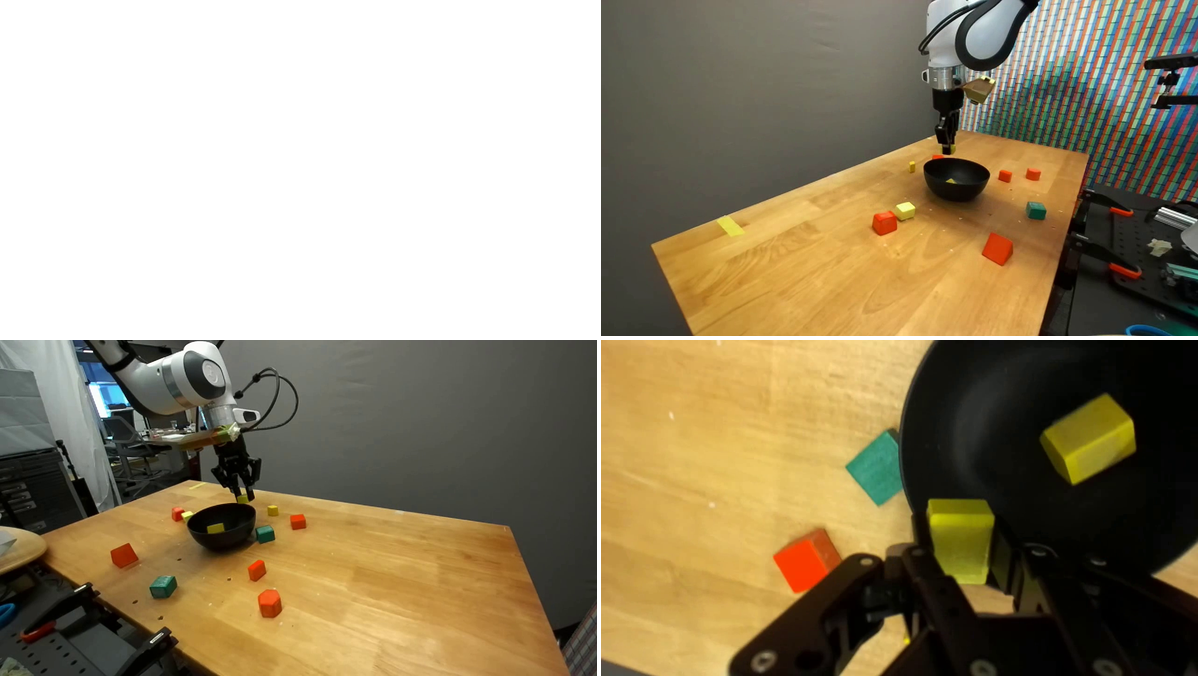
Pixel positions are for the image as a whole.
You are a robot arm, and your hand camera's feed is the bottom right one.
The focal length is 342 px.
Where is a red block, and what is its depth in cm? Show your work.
Position in the image: (801, 566)
Edges: (783, 575), (834, 545)
Apparent span = √((834 − 783)² + (575 − 545)²) = 59 px
Actual span ≈ 4.5 cm
Distance from the camera = focal length × actual span / apparent span = 342 × 4.5 / 59 = 26.1 cm
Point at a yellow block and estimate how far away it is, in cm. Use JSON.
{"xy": [960, 540], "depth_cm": 15.4}
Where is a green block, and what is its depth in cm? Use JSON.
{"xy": [876, 471], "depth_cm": 23.4}
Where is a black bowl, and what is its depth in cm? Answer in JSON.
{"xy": [923, 434], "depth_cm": 20.9}
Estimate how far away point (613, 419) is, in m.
0.29
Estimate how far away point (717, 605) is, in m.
0.33
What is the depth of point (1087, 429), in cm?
20.0
